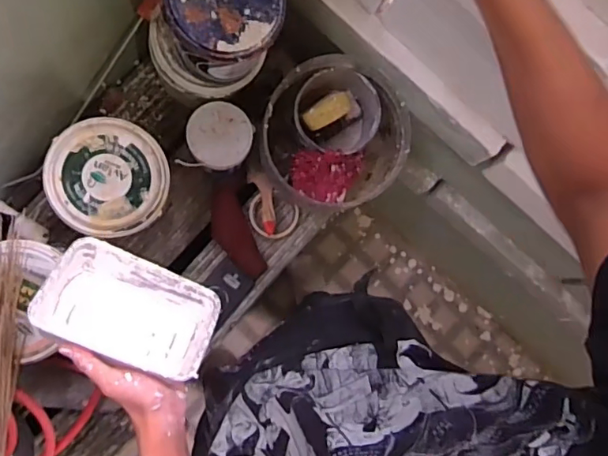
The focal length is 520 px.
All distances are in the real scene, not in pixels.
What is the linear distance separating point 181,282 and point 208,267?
0.441 meters

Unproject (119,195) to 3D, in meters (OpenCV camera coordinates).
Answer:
(-0.287, -0.051, 0.814)

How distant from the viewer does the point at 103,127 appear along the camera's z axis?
0.807 m

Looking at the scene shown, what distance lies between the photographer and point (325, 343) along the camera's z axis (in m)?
0.551

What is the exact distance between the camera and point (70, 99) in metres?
0.909

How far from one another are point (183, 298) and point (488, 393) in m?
0.360

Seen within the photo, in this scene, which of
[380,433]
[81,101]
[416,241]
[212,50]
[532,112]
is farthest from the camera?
[416,241]

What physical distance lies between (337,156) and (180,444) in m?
0.537

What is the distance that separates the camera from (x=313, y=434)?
1.228ft

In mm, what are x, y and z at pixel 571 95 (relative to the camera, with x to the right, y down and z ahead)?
(195, -97, 381)

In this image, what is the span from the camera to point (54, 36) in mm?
753

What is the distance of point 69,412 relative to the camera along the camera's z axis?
949 mm

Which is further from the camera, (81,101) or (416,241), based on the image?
(416,241)

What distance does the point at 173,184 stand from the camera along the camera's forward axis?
1.019 meters

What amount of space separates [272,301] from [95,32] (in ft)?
3.066

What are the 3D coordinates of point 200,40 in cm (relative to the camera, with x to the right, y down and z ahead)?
(-13.1, -23.9, 66.6)

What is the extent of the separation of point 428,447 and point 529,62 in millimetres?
281

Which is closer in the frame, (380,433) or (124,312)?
(380,433)

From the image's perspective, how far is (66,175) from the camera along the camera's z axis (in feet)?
2.613

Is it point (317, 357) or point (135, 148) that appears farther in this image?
point (135, 148)

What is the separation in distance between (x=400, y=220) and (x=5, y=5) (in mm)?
1233

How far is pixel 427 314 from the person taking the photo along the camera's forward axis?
5.356 feet

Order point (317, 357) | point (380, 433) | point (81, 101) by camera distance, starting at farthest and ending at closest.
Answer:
point (81, 101), point (317, 357), point (380, 433)
